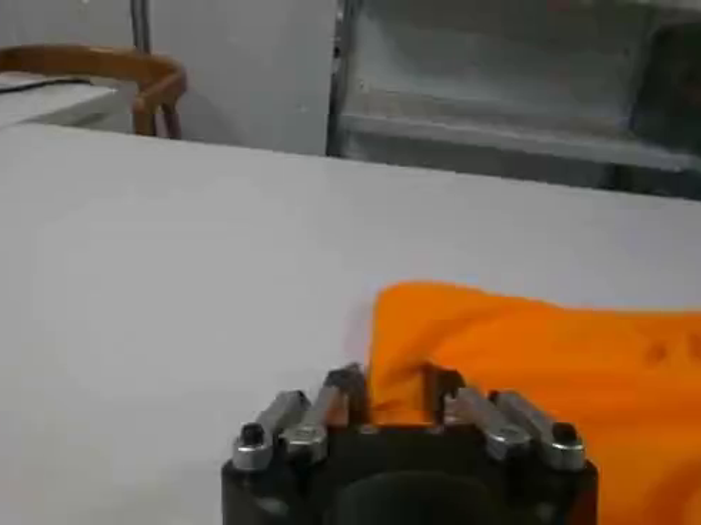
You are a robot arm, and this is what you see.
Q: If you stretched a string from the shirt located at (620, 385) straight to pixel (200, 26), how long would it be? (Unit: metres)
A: Around 1.727 m.
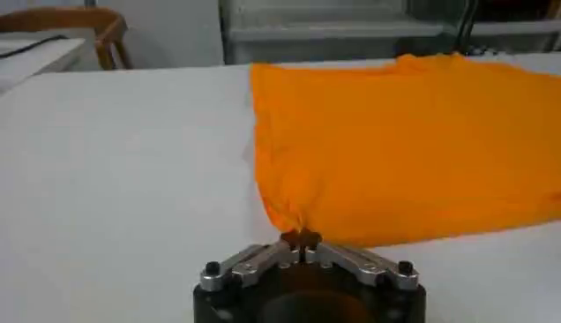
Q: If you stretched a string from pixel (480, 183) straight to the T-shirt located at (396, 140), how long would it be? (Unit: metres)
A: Around 0.102 m.
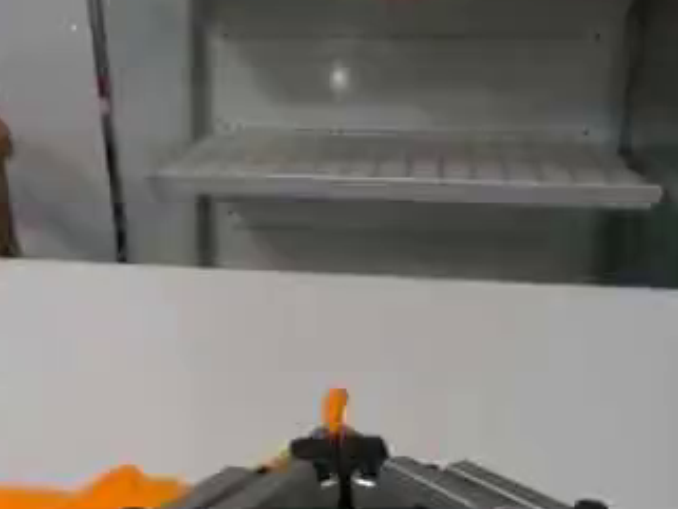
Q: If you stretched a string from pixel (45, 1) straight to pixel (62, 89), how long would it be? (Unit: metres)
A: Around 0.220 m.
